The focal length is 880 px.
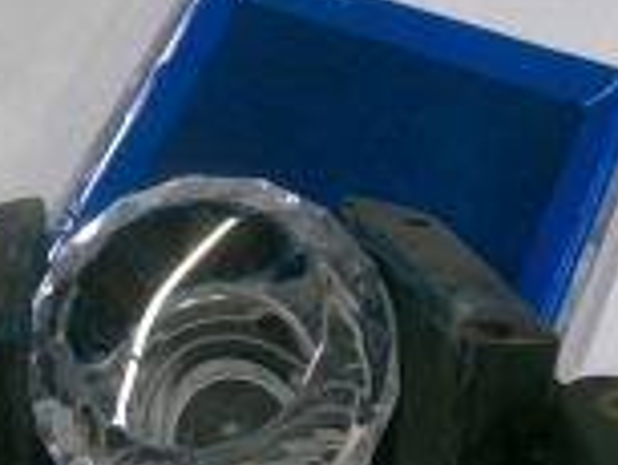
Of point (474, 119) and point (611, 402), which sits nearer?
point (611, 402)

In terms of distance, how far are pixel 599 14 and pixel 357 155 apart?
67 mm

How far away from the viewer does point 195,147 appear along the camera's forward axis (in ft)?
0.524

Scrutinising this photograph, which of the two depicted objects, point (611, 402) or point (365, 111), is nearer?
point (611, 402)

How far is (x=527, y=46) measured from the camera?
172 millimetres

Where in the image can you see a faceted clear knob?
(216,365)

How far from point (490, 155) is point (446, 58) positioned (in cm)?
2.2

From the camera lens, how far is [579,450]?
76 mm

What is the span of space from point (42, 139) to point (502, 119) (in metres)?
0.089

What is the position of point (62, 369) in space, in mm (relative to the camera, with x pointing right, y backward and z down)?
(-24, -83, 13)

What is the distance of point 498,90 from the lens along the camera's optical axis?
169 millimetres

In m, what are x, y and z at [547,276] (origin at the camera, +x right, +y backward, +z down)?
(0.038, -0.151, 0.008)

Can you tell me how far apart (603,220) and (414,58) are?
0.146 feet

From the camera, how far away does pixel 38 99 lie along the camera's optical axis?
0.599ft

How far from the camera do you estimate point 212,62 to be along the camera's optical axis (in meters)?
0.169

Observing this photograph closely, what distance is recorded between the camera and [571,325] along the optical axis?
16.3 centimetres

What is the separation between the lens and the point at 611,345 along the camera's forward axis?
162 millimetres
